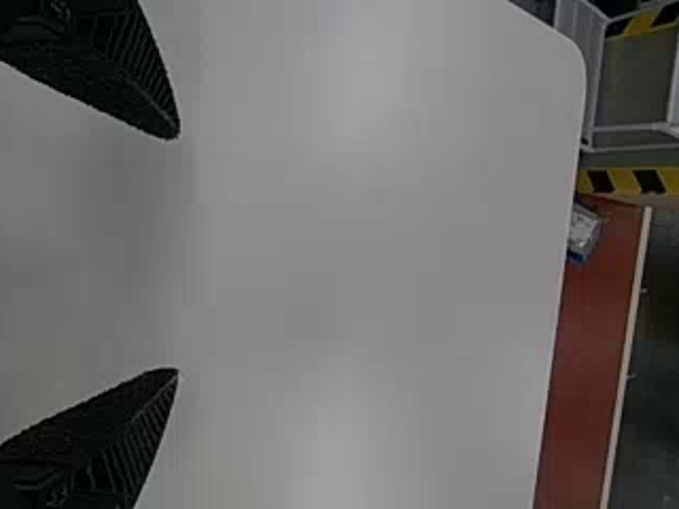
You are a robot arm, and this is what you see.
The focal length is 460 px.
* **distance camera to the point at (130, 242):** 0.213 meters.
* **the point at (126, 342) camera depth:** 0.217 meters.
* **the point at (660, 234) observed depth:** 2.647 meters.
* **3D distance between the point at (535, 342) and the point at (268, 58):** 0.337 meters.
* **the point at (629, 81) or the point at (535, 342) nearer camera:** The point at (535, 342).
* **the point at (268, 58) distance to camera:** 0.239 meters.
* **viewer distance to the point at (274, 128):** 0.246 meters.
